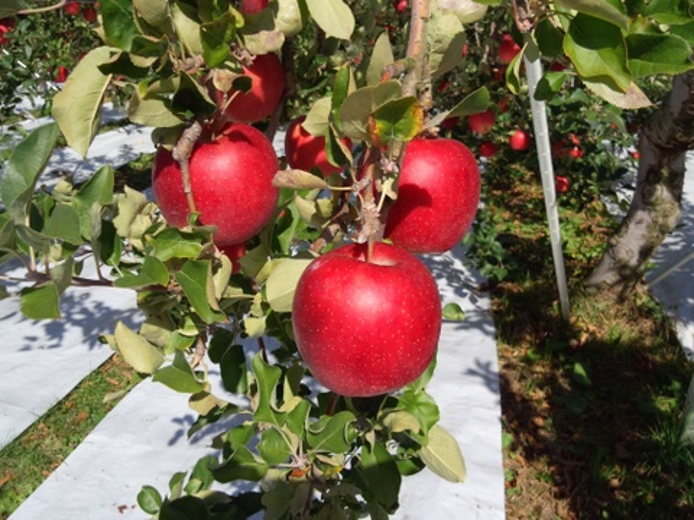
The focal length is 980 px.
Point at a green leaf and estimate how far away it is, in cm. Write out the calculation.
Location: (83, 100)
Edges: (71, 146), (110, 0)
Span in pixels = sqrt((110 - 71)**2 + (146 - 0)**2) = 151 px
Real span ~ 8.7 cm
Depth = focal length * real span / span in pixels = 980 * 8.7 / 151 = 56.5 cm
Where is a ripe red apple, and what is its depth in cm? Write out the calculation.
Location: (366, 319)
Edges: (353, 395), (379, 243)
Span in pixels = sqrt((379 - 353)**2 + (395 - 243)**2) = 154 px
Real span ~ 8.5 cm
Depth = focal length * real span / span in pixels = 980 * 8.5 / 154 = 54.1 cm
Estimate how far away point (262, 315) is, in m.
0.660
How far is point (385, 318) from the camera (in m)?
0.537
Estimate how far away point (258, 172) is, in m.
0.620
